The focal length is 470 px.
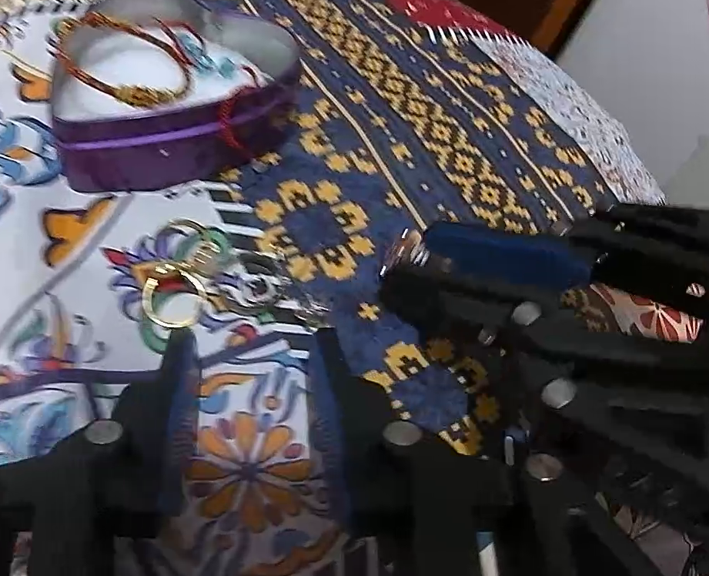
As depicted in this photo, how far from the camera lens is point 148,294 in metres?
0.135

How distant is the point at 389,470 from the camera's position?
78 millimetres

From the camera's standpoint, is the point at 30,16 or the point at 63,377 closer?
the point at 63,377

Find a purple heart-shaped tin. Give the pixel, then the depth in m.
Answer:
[178,114], 0.134 m

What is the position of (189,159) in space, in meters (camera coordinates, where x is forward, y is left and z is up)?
(0.151, 0.056, 0.044)

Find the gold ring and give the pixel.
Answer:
(170, 299)

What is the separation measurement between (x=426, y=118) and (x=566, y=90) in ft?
0.517

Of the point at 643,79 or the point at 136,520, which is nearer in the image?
the point at 136,520

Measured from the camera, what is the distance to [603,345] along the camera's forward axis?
4.07 inches

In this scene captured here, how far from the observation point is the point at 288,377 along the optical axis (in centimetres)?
13.4

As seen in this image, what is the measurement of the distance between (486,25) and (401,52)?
12.2 centimetres

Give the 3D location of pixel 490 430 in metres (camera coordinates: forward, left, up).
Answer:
(0.137, -0.043, -0.044)

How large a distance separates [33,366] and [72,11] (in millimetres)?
205

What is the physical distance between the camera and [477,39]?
269 mm

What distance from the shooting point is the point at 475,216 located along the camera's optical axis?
185 millimetres

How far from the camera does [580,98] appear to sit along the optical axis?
294 millimetres

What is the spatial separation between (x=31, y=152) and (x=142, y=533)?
0.151 metres

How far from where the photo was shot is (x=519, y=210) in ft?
0.631

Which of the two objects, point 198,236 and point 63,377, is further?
point 198,236
